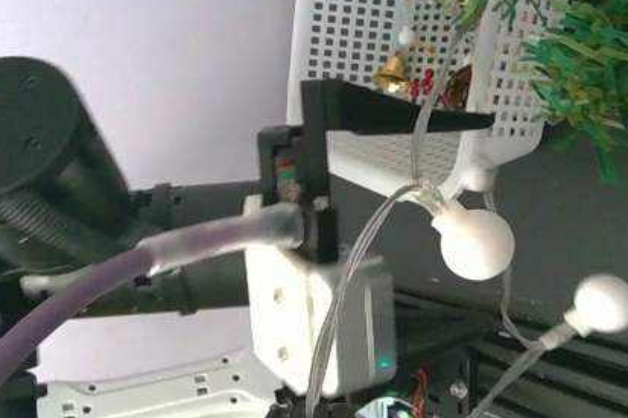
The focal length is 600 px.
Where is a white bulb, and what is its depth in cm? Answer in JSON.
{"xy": [607, 303], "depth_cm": 26.9}
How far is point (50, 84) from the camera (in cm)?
19.6
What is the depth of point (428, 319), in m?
0.288
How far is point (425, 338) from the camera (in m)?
0.267
